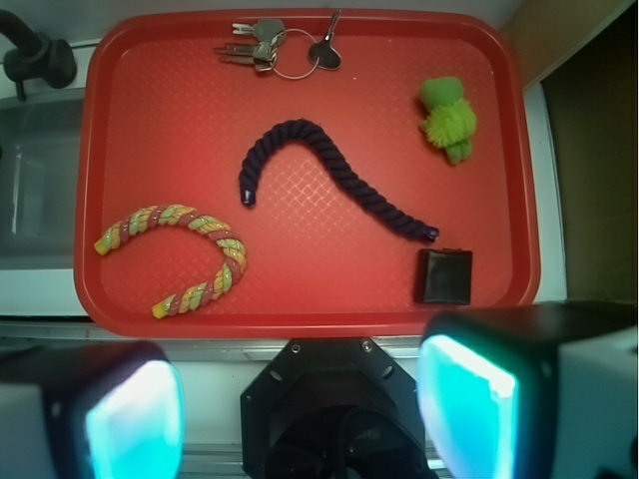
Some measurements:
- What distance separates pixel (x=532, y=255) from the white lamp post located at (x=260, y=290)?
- no white lamp post in view
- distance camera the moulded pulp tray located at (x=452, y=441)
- moulded pulp tray not visible
